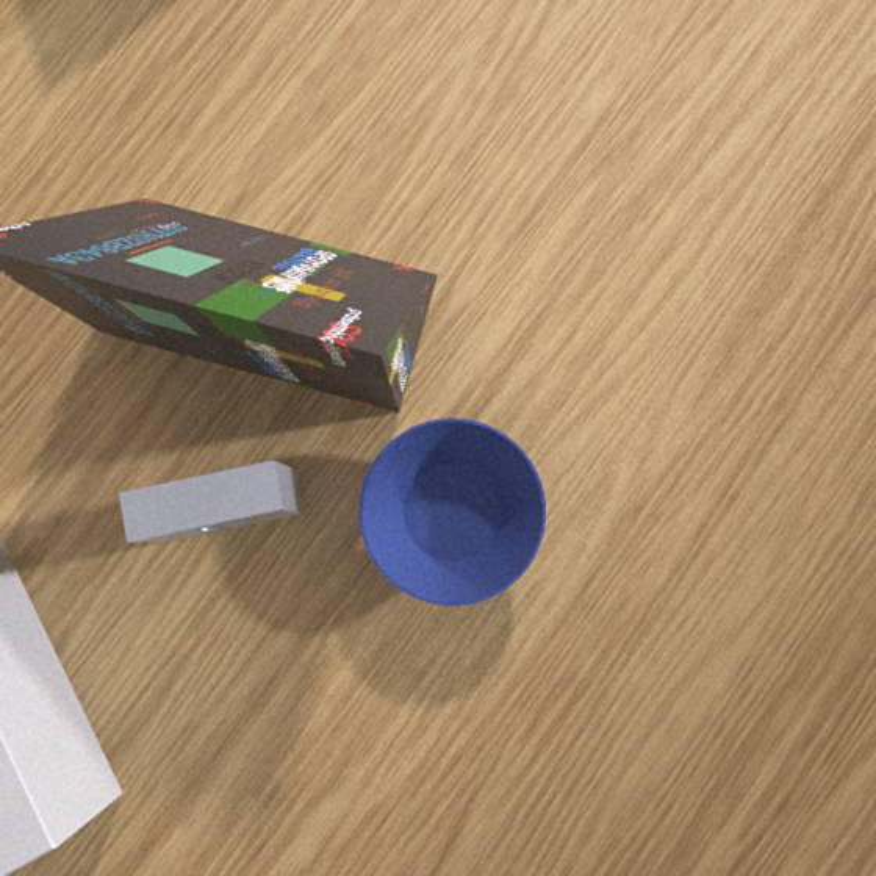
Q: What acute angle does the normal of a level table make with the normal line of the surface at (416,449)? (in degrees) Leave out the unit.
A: 55
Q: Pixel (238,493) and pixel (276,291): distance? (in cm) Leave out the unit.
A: 8.5
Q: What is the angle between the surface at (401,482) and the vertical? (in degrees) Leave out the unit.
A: 35
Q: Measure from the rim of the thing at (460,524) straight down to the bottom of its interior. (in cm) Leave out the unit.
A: 2.4
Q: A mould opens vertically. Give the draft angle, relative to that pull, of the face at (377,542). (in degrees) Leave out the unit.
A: 34
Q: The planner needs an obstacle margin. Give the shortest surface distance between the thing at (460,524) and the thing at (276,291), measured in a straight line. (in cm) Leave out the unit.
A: 1.3
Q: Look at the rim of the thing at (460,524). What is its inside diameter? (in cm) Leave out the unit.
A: 7.7
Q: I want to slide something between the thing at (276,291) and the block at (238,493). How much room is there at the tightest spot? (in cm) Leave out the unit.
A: 3.9
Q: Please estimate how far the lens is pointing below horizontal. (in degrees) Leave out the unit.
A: 83
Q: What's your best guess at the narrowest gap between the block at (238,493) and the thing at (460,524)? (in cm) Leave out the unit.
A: 2.9
